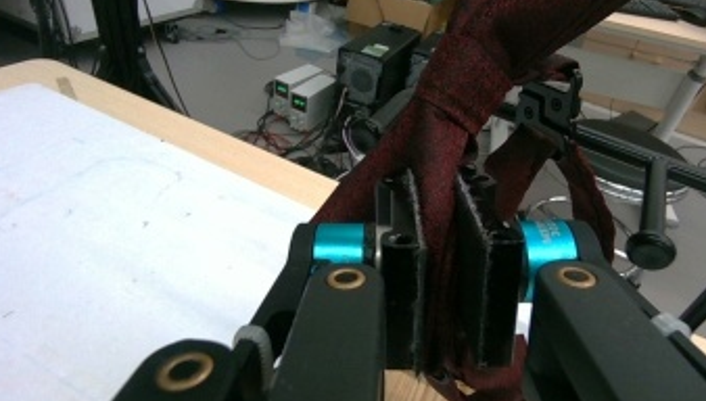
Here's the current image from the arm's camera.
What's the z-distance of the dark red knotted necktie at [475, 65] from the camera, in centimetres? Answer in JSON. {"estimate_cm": 8}
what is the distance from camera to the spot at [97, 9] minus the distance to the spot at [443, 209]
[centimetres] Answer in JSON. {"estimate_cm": 111}
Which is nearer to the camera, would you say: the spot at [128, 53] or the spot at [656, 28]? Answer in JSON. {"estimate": "spot at [656, 28]"}
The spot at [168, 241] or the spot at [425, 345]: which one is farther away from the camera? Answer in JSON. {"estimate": "spot at [168, 241]"}
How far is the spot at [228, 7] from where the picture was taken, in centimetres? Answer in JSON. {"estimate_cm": 269}
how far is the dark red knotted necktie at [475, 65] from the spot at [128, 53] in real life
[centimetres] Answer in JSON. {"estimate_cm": 139}
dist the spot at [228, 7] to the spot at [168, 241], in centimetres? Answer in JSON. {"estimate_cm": 268}
